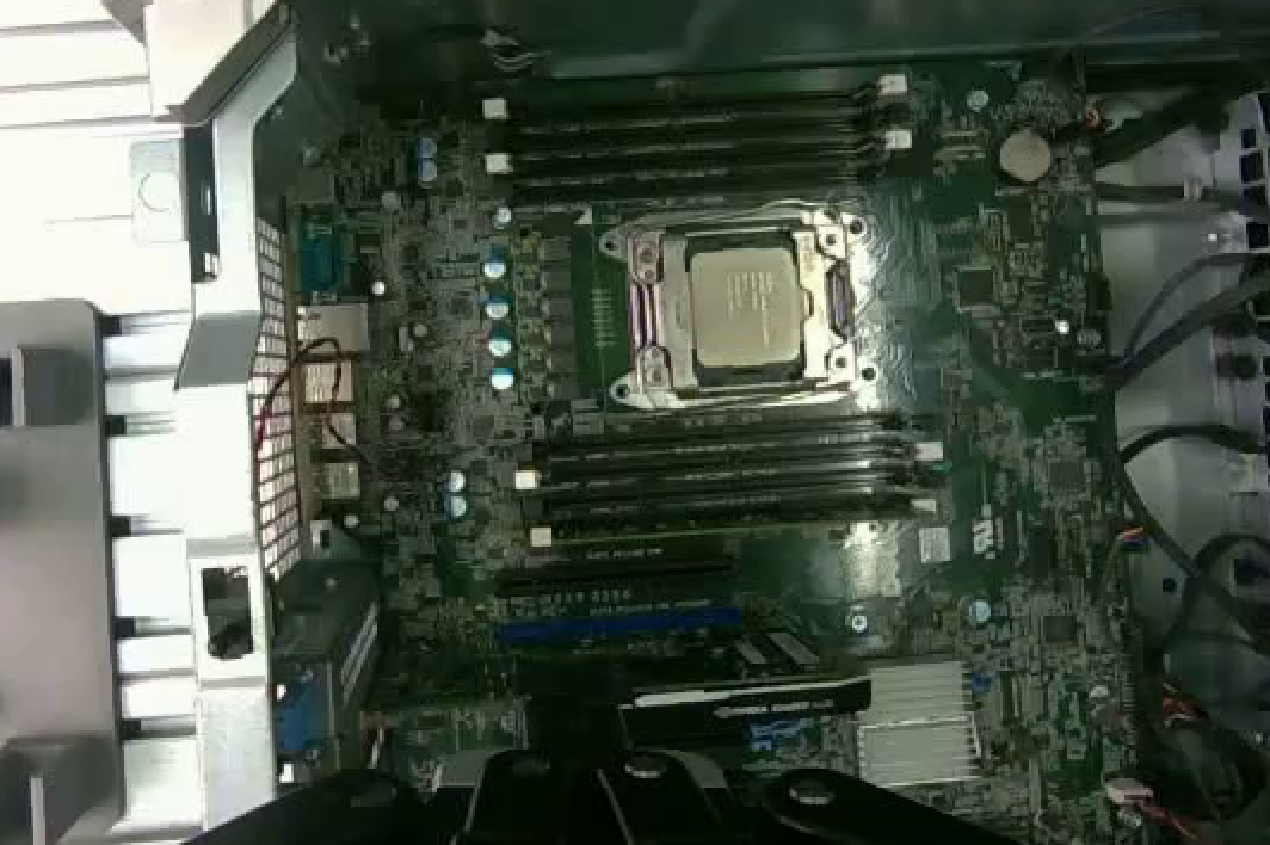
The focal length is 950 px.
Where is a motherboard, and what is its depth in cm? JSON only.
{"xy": [1039, 354], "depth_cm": 36.1}
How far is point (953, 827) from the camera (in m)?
0.101
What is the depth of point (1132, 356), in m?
0.333
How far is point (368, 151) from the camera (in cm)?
36.0
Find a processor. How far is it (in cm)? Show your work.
Location: (748, 304)
Edges: (742, 249), (751, 366)
Size in pixels = sqrt((751 - 742)^2 + (366 - 249)^2) = 117 px
Physical size ≈ 4.4 cm
Depth = focal length * physical size / size in pixels = 950 * 4.4 / 117 = 35.7 cm
